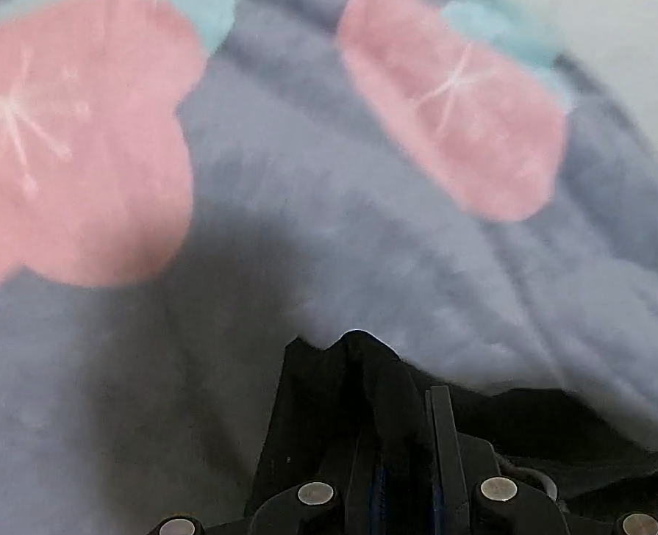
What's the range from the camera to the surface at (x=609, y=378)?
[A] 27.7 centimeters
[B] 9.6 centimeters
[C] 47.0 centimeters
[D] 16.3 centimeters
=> A
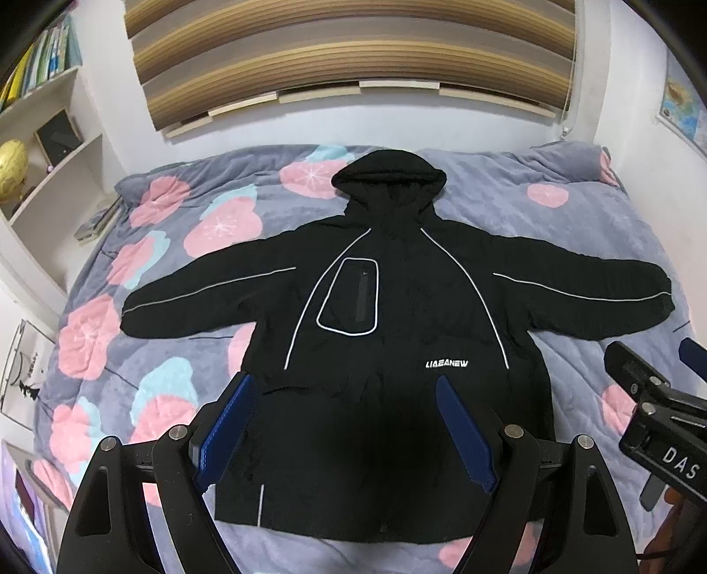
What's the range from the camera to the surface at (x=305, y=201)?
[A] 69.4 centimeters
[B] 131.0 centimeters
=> A
